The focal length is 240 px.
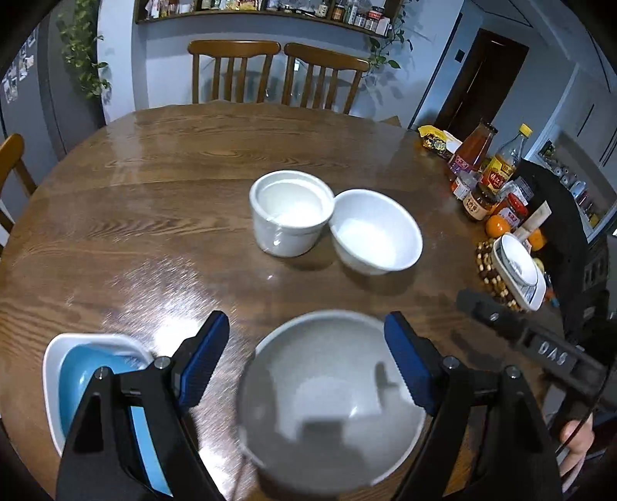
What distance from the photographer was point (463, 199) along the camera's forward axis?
1.437ft

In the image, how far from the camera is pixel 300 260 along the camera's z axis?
0.27m

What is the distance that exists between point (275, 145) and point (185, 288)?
0.990 feet

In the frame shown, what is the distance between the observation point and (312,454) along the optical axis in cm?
14.1

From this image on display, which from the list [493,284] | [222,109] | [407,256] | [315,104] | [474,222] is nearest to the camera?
[407,256]

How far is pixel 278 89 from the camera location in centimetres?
108.9

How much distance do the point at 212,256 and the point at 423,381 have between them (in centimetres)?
23.4

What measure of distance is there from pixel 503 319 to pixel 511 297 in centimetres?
25.3

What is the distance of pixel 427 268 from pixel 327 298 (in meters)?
0.16

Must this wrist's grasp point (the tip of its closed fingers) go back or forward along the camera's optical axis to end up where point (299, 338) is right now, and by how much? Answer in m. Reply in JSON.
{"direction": "forward", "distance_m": 0.043}

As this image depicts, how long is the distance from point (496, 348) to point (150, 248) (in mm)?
486

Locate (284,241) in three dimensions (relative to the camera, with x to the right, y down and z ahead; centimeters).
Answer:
(-2.5, -1.0, 23.3)

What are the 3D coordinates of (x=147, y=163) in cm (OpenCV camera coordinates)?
(-27.2, -14.8, 30.8)

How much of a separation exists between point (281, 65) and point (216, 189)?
111.5 centimetres

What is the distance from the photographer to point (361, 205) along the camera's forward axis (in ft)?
0.97

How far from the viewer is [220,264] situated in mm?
241

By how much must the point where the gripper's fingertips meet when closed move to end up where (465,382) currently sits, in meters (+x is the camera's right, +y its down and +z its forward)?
(0.054, 0.010, -0.071)

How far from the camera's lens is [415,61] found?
1006 mm

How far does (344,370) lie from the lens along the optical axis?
0.622 ft

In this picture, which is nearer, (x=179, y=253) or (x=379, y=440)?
(x=379, y=440)

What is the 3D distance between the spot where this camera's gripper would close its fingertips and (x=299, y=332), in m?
0.05

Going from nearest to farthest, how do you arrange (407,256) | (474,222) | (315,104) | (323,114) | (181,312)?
(181,312), (407,256), (474,222), (323,114), (315,104)

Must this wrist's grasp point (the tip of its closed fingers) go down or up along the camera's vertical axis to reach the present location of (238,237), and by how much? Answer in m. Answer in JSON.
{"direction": "up", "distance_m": 0.051}

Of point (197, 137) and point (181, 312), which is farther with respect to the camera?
point (197, 137)

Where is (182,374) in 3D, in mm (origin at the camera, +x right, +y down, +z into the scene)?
(-45, 43, 67)

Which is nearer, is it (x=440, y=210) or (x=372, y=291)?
(x=372, y=291)

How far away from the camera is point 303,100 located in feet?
3.46
